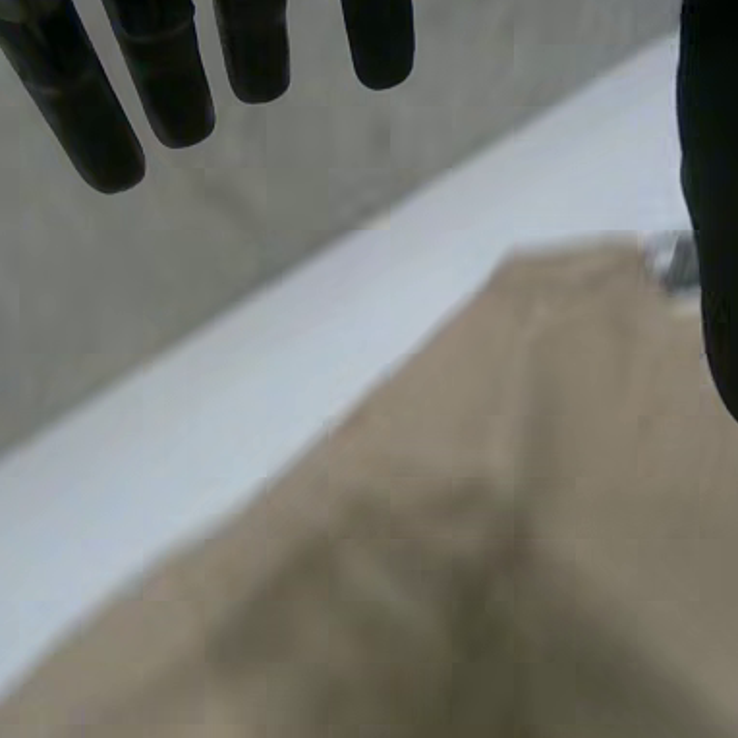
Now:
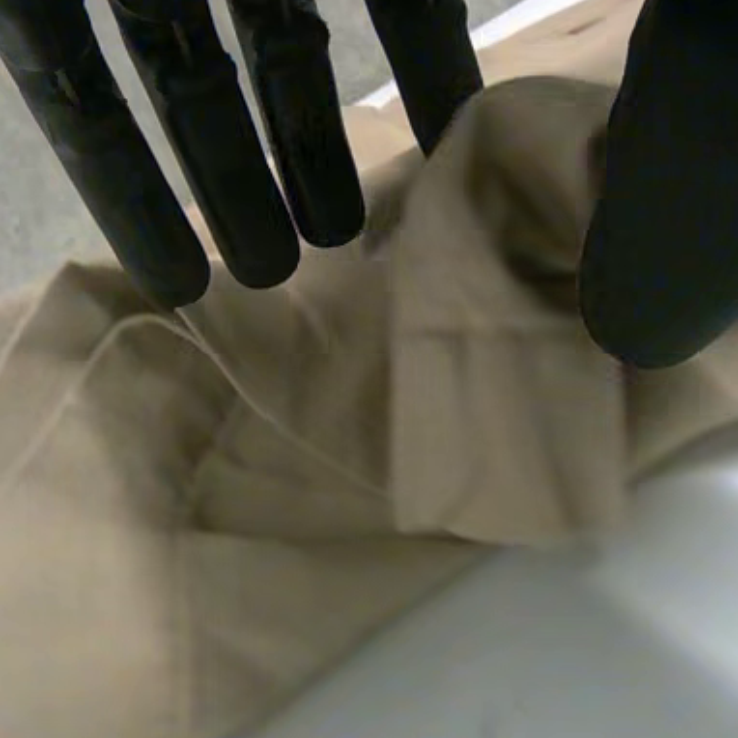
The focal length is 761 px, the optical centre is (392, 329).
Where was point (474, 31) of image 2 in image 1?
[442, 180]
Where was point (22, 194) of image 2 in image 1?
[80, 321]
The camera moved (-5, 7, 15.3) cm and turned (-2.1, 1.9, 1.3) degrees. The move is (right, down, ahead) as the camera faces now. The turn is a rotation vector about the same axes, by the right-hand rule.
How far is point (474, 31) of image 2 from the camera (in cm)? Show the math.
Same point in image 1: (442, 180)
Lens distortion: small
Corrected for the turn = (442, 180) rotated by (2.1, -1.9, -1.3) degrees = (413, 150)
Shift in y = 150 - 31 = 119 px
Pixels from centre = 150 - 329 = -179 px
Depth = (focal length * move down - pixels from centre * move ahead) / shift = (761 * 7 - (-179) * 15.3) / 119 = (5327 - (-2738.7)) / 119 = 8065.7 / 119 = 67.8 cm
